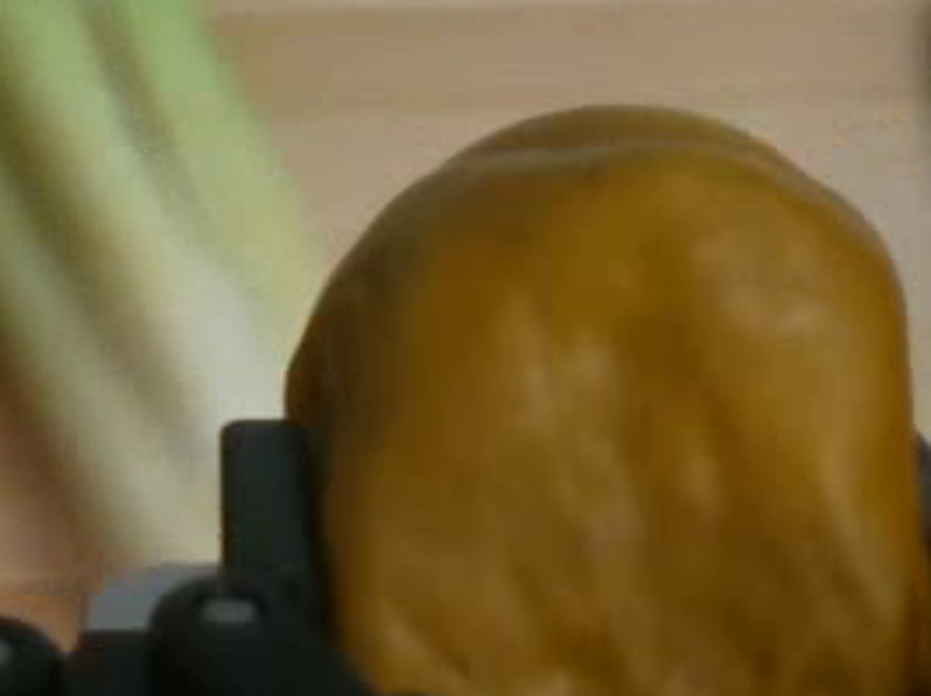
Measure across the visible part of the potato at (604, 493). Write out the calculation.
Real span ≈ 4.2 cm
Opposite edges: (325, 524), (916, 459)
Span in the image = √((916 − 325)² + (524 − 459)²) = 595 px
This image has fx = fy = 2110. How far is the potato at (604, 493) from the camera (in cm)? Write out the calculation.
Depth = focal length × real span ÷ span in the image = 2110 × 4.2 ÷ 595 = 14.9 cm
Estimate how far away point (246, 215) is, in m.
0.402
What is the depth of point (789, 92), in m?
0.433
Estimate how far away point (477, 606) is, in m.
0.147
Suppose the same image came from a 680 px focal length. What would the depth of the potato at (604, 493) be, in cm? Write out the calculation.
Depth = focal length × real span ÷ span in the image = 680 × 4.2 ÷ 595 = 4.8 cm
